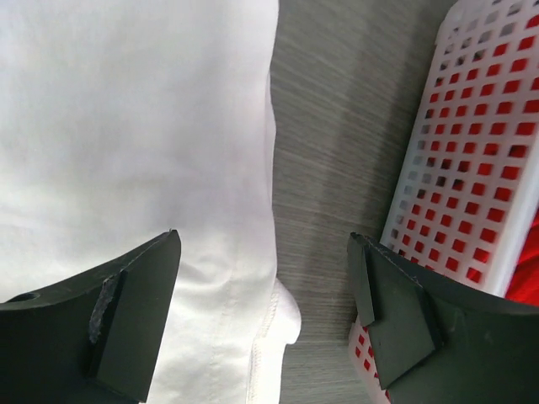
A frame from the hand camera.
**Question:** Before grasping the red garment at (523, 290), does the gripper need to go left? Write 1 for yes and 0 for no.
**Answer:** 0

